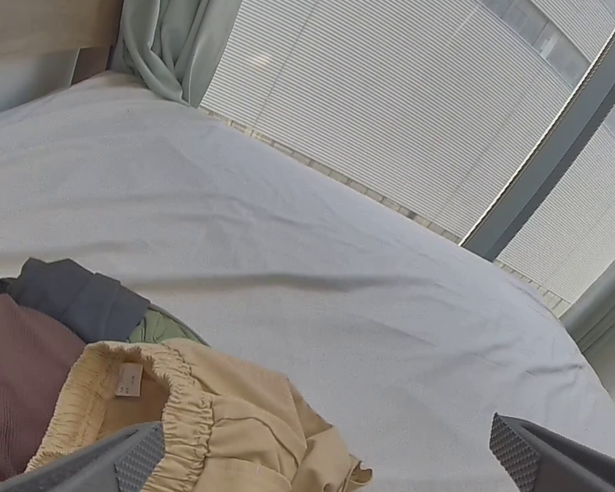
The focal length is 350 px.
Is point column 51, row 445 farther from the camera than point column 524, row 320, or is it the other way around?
point column 524, row 320
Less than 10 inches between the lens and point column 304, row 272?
nope
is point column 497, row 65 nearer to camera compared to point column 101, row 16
nope
